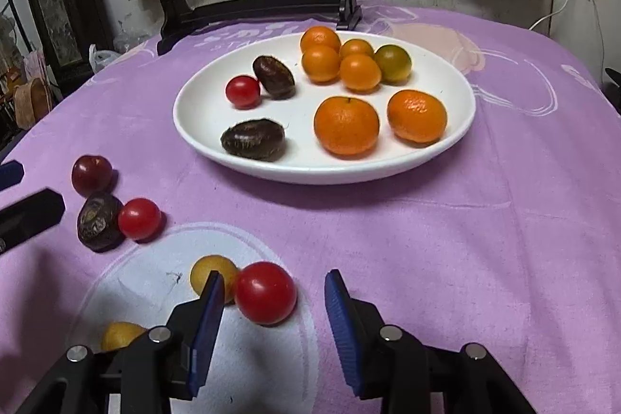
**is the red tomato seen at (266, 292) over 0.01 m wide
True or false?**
True

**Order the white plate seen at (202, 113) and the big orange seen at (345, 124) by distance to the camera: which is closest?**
big orange

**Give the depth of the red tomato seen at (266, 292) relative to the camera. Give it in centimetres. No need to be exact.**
12

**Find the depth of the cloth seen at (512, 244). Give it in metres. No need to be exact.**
0.13

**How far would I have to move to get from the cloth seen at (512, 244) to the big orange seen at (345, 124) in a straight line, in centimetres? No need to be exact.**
13

